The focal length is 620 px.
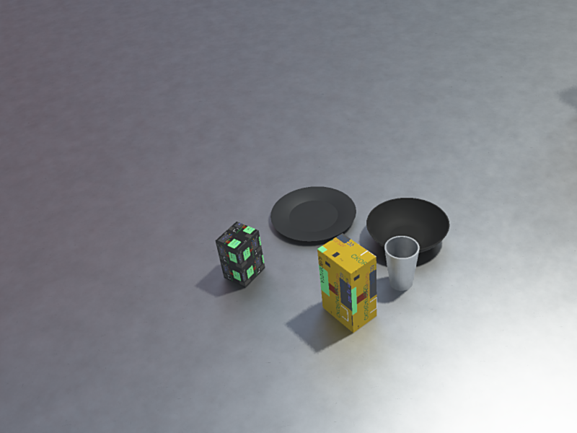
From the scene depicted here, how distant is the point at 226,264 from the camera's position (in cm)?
137.7

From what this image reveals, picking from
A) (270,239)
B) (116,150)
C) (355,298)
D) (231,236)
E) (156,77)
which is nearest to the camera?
(355,298)

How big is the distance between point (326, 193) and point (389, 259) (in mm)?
372

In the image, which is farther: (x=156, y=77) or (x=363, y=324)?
(x=156, y=77)

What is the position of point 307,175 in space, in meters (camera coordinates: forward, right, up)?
(1.693, 0.052, 0.112)

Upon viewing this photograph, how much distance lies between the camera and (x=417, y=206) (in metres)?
1.498

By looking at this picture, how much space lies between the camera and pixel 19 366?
1.278 m

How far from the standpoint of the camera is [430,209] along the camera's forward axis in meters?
1.481

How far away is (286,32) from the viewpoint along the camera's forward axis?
2443mm

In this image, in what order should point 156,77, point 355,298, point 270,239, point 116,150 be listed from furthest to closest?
point 156,77 > point 116,150 > point 270,239 > point 355,298

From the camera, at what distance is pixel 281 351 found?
4.075 ft

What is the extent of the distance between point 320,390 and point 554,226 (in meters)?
0.694

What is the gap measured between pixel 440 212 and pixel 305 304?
1.308 ft

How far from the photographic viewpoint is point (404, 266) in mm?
1277

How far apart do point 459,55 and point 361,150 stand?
664 mm

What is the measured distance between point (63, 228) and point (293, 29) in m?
1.293

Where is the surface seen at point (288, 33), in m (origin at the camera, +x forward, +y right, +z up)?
(2.436, -0.001, 0.720)

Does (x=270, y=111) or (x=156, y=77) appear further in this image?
(x=156, y=77)

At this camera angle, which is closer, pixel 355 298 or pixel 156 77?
pixel 355 298

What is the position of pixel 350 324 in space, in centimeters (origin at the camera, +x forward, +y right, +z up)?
(125.1, 12.5, -21.8)

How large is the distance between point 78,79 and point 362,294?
5.188ft

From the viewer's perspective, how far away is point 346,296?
3.960 ft

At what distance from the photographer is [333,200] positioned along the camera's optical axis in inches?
62.35
